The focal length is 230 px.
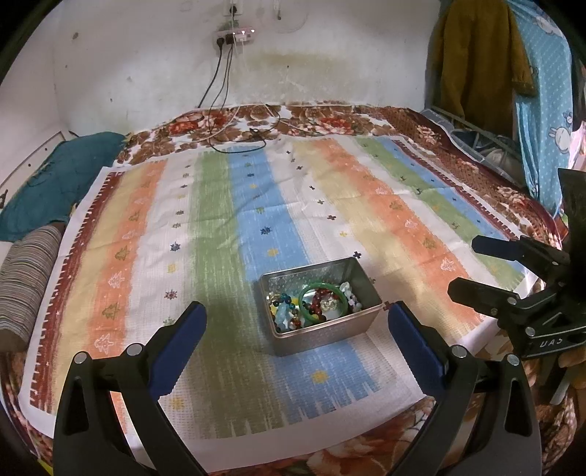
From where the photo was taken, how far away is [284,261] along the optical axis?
39.2cm

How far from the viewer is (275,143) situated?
753mm

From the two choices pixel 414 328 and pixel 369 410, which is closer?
pixel 414 328

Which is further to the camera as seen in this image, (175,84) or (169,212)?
(175,84)

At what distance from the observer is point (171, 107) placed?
78.9cm

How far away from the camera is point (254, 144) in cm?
75.5

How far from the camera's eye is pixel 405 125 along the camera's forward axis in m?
0.983

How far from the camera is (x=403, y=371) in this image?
0.237 m

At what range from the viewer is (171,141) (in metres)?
0.748

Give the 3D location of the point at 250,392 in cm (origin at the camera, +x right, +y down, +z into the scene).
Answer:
(-5.7, 18.4, 22.5)

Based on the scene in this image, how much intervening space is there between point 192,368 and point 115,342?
0.144 meters

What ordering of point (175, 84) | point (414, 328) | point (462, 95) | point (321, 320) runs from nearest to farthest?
point (414, 328) → point (321, 320) → point (175, 84) → point (462, 95)

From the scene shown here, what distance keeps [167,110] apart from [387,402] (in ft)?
4.018

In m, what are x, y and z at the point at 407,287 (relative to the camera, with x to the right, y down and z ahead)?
(0.191, 0.080, 0.352)

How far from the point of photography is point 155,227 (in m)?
0.432

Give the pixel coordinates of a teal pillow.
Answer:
[55,179]

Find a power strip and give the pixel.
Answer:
(235, 36)

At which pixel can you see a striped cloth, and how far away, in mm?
(227, 204), 497 mm

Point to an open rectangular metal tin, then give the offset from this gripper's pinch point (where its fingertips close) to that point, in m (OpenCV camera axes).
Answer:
(322, 311), offset (0.039, 0.070, 0.193)

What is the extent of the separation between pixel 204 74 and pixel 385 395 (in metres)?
1.194

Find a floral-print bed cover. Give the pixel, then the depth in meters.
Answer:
(322, 122), 0.902 meters

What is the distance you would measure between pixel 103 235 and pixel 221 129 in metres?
0.640
